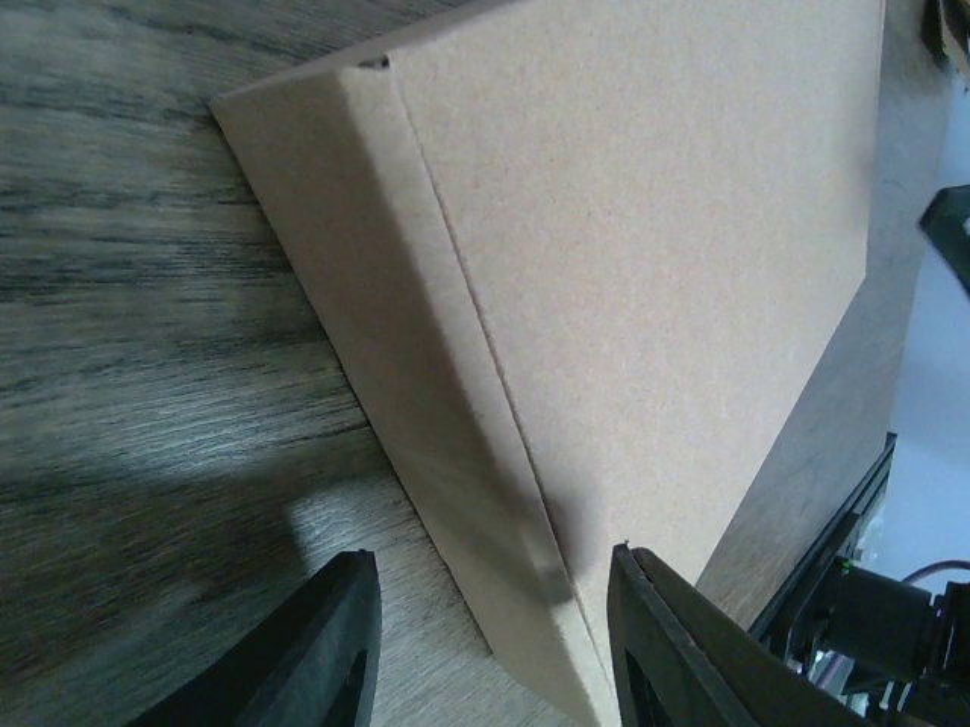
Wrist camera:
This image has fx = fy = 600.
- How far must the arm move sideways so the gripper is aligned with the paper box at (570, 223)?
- 0.010m right
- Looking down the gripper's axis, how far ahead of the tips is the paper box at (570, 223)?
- 0.011m
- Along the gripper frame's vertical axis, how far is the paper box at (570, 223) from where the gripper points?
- 0.055m up
